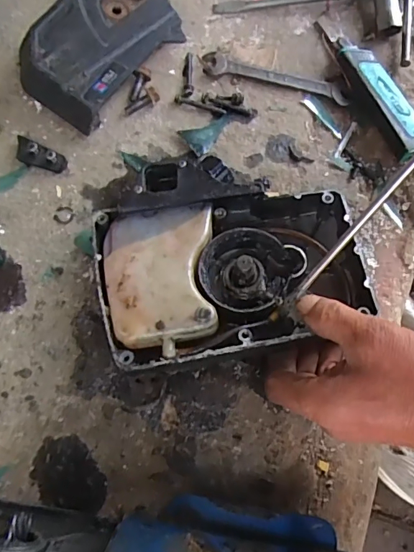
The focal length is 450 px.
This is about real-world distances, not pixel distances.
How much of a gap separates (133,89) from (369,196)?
0.237 m

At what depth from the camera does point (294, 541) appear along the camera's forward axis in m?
0.314

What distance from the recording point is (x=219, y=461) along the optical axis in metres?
0.339

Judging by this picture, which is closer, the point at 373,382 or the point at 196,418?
the point at 373,382

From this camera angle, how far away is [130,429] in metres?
0.346

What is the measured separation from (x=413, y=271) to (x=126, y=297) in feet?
0.851

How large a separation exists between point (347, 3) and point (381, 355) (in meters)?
0.370

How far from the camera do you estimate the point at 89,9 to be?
16.70 inches

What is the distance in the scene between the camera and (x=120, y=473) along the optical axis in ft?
1.110

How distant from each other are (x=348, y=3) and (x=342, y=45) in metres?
0.050

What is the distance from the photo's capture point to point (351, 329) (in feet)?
0.886

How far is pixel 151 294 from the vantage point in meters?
0.316

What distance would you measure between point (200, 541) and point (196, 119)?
13.35 inches

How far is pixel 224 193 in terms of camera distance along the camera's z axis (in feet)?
1.128

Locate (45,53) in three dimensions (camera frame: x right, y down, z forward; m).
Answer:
(-0.138, -0.192, 0.395)

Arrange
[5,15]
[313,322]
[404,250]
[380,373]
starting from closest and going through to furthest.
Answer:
1. [380,373]
2. [313,322]
3. [404,250]
4. [5,15]

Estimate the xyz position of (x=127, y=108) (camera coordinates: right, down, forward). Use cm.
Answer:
(-7.2, -15.3, 41.4)

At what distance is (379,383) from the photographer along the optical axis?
0.824 ft

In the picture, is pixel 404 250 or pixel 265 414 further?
pixel 404 250

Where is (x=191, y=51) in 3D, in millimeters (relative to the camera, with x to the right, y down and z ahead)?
(-14, -219, 437)

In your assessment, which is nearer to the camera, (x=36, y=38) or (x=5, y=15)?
(x=36, y=38)

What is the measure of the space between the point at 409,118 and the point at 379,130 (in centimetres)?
2.7

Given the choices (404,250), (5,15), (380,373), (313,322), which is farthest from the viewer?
(5,15)
